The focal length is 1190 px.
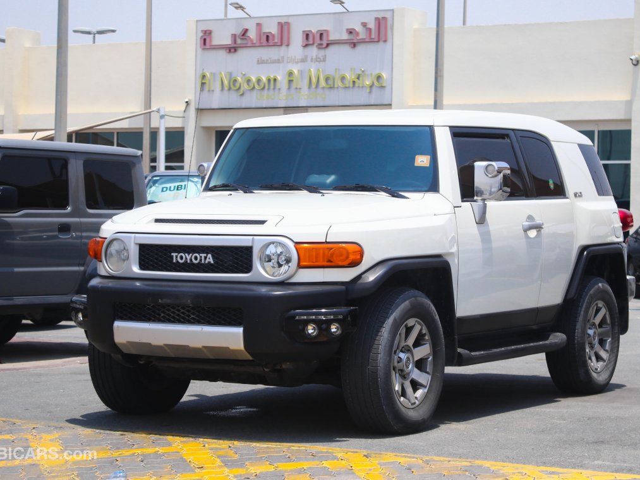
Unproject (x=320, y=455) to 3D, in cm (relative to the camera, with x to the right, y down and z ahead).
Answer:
(0, 115, 637)

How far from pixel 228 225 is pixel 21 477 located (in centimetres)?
178

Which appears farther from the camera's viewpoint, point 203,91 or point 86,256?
point 203,91

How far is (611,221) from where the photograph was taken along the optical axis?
30.9ft

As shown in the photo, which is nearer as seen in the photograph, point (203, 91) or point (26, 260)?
point (26, 260)

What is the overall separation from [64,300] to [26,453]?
499 cm

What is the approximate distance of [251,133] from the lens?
8.33m

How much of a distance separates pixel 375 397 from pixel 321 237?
97 cm

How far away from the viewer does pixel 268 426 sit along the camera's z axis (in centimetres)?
745

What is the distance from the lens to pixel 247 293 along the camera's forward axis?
6425mm

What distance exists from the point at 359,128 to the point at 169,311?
6.66 feet

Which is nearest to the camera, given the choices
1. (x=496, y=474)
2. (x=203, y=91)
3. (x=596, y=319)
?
(x=496, y=474)

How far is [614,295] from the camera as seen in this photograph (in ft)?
31.7

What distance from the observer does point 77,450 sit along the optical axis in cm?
648

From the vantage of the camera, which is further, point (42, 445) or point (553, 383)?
point (553, 383)

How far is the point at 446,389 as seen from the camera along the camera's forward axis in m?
9.35

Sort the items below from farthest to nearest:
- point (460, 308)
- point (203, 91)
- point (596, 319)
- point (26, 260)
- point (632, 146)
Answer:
1. point (203, 91)
2. point (632, 146)
3. point (26, 260)
4. point (596, 319)
5. point (460, 308)

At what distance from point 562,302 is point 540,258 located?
549mm

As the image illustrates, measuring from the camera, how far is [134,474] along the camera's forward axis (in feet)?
19.2

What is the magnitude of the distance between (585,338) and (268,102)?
27917 mm

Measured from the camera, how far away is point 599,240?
9.18 m

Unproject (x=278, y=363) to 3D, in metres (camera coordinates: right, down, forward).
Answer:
(-0.23, 0.69, 6.68)

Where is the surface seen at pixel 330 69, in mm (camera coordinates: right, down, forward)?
(298, -5026, 34969)
